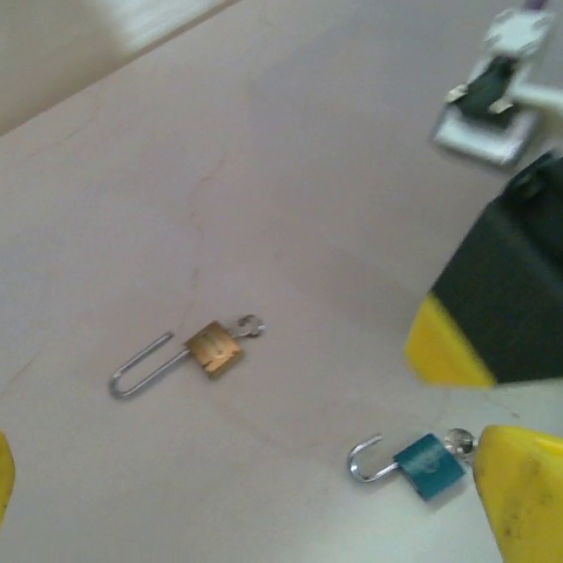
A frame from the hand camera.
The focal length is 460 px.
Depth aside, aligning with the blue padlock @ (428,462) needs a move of 9.4 cm to the right and 10.8 cm down.
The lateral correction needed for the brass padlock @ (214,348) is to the left.
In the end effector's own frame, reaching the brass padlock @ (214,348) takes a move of 1.5 cm to the left, 8.8 cm down and 16.7 cm forward.
